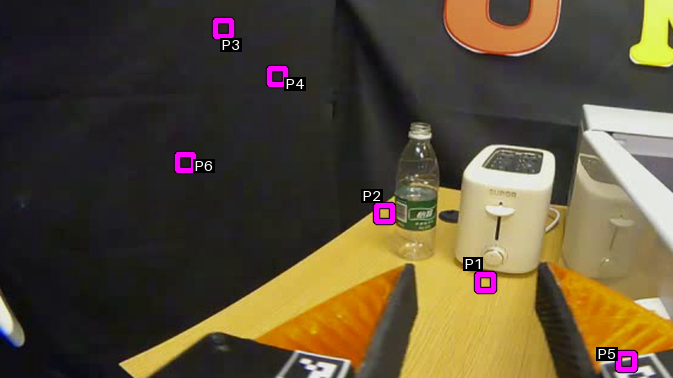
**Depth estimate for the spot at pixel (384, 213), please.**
Close to 67.5 cm.

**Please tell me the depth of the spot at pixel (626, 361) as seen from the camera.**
Roughly 6.5 cm.

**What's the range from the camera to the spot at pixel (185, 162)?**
That's 73.0 cm.

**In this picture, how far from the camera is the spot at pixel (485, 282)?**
Roughly 46.0 cm.

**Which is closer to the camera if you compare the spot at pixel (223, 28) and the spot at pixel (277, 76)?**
The spot at pixel (223, 28) is closer.

